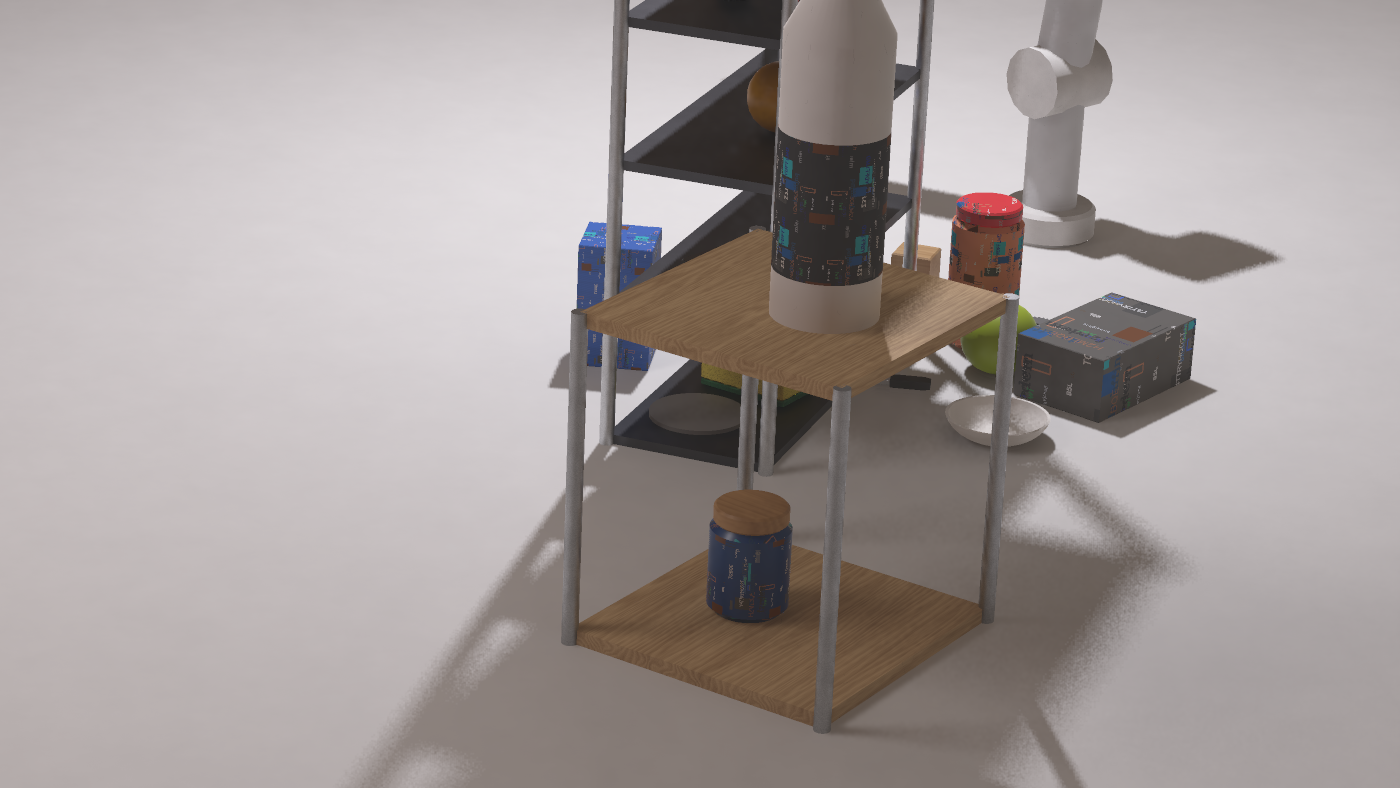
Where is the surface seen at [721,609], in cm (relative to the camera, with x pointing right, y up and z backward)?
(1.8, -17.7, -309.8)

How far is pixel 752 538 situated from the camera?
120.82 inches

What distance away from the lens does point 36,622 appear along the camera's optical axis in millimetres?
3076

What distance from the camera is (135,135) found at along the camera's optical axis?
4222mm

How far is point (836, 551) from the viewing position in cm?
289.3

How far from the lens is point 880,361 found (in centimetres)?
290.2

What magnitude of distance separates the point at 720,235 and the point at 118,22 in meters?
1.300

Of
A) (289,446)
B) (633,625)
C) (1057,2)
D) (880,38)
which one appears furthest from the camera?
(1057,2)

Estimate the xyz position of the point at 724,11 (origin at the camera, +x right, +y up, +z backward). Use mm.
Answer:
(22, 338, -3340)

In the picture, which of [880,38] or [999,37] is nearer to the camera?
[880,38]

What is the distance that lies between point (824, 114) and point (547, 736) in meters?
0.526

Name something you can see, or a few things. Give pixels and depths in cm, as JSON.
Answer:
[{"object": "box", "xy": [1104, 357], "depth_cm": 354.4}, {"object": "bowl", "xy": [979, 417], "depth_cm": 354.4}]

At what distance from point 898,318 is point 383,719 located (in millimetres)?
513

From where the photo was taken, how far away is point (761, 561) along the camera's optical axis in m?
3.074

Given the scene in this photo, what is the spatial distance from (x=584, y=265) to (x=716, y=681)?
702 mm

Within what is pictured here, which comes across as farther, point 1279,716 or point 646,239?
point 646,239

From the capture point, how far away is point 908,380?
361.8cm

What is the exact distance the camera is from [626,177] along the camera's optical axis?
4158 mm
